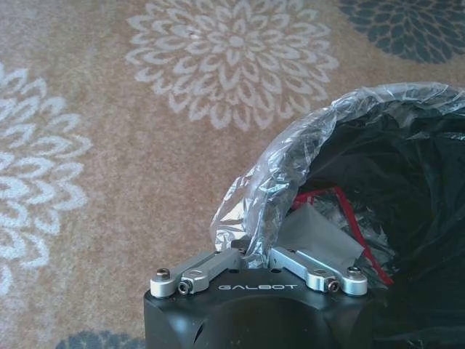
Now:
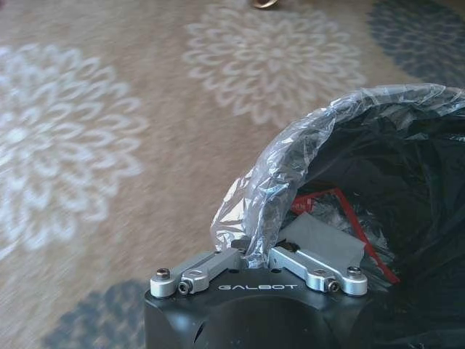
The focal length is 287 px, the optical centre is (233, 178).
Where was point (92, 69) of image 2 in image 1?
[19, 84]
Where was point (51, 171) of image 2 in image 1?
out of view
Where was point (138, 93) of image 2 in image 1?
[76, 107]
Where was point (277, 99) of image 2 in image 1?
[239, 96]
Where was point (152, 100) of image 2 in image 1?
[93, 114]
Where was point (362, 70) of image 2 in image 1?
[334, 51]
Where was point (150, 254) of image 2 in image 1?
[102, 298]
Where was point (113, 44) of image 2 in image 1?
[43, 51]
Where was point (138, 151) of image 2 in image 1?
[81, 177]
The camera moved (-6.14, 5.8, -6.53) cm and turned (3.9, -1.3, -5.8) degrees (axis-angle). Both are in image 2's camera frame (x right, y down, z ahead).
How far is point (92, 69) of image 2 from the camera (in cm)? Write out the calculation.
In image 1: (19, 84)
Lens distortion: small
Without the rotation = (19, 84) rotated by (-3.9, 1.3, 5.8) degrees = (43, 87)
Shift in x = 43 - 92 = -49 px
Pixels from centre = 43 - 233 = -190 px
Depth = (focal length * move right - pixels from centre * move ahead) / shift = (287 * (-6.14) - (-190) * (-6.53)) / (-49) = (-1762.18 - 1240.7) / (-49) = -3002.88 / (-49) = 61.3 cm
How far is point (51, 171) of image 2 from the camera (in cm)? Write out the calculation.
In image 1: out of view, so can't triangulate
Depth ~ 50.2 cm
